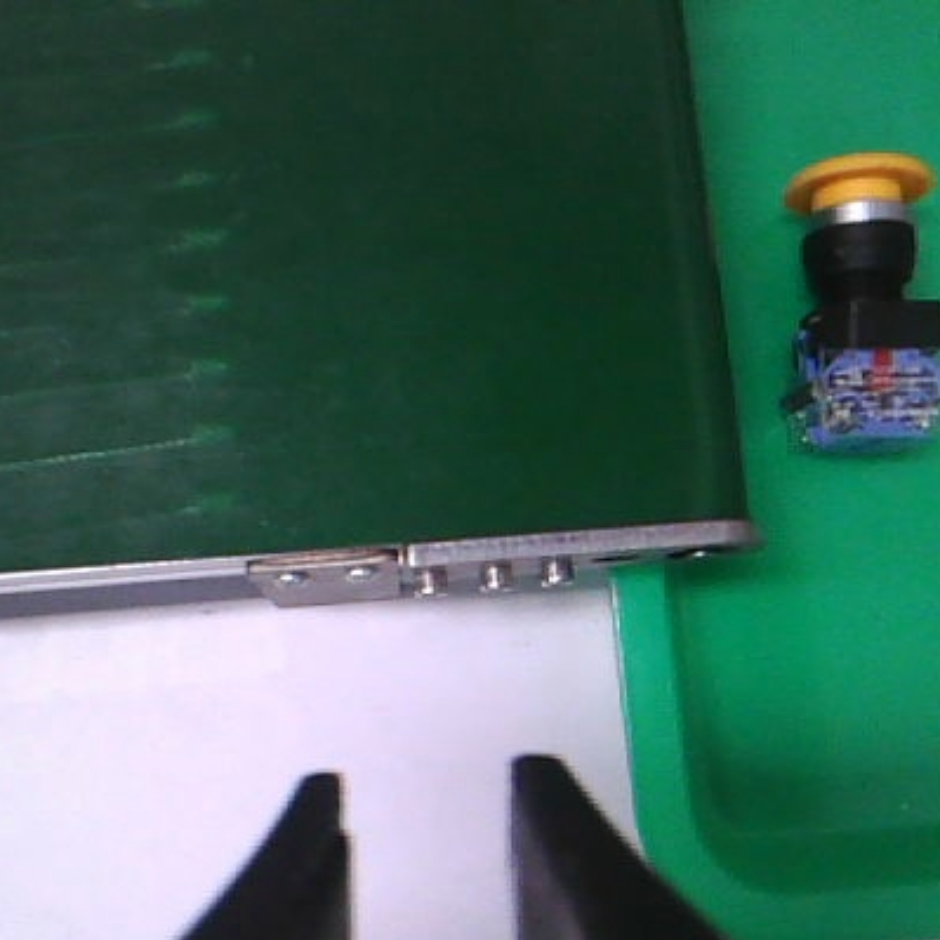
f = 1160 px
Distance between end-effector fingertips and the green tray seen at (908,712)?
It's 0.235 m.
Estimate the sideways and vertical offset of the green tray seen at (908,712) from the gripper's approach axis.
The gripper should go 0.126 m to the right and 0.083 m down.
